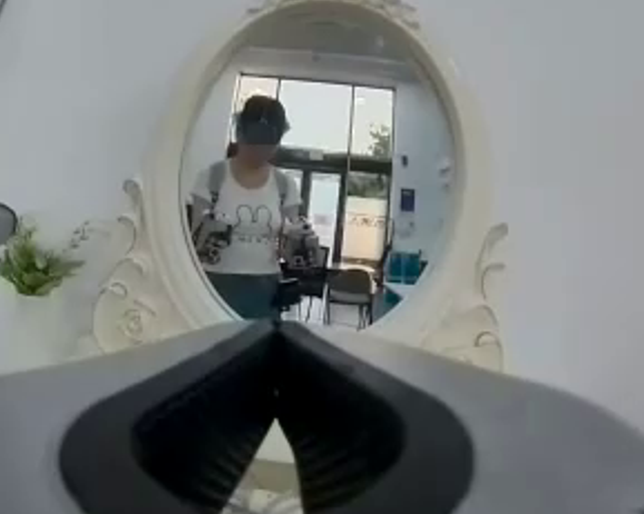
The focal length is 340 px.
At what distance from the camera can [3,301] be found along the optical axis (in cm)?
52.4

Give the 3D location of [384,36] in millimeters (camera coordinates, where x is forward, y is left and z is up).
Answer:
(528, -128, 396)

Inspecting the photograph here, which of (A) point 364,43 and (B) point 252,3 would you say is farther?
(A) point 364,43

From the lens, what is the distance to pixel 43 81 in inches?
19.37

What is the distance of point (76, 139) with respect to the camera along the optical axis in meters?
0.504

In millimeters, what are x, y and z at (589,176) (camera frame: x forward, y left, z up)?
(541, -499, 114)

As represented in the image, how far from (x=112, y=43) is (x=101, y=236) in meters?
0.388

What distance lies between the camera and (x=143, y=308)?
507mm

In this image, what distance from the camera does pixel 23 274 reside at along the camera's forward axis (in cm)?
42.1

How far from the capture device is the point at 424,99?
55.9 centimetres

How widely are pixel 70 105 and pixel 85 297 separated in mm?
372

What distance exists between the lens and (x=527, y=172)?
1.735ft

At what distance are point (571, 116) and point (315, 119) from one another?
49.2 centimetres

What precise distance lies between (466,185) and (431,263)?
13.7 centimetres

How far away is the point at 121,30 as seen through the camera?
1.603 ft

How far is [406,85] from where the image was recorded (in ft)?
1.836

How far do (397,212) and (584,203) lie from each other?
1.145 feet

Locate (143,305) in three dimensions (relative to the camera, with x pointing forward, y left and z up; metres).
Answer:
(0.508, 0.279, -0.090)

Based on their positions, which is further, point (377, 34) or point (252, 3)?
point (377, 34)

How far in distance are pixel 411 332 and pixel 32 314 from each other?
0.664m
